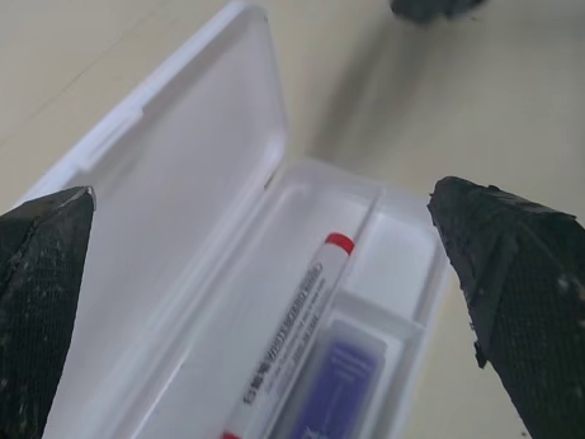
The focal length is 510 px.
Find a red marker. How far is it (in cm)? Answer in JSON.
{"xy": [253, 415], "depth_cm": 19.0}
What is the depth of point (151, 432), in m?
0.194
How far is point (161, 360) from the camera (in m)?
0.210
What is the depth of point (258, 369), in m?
0.205
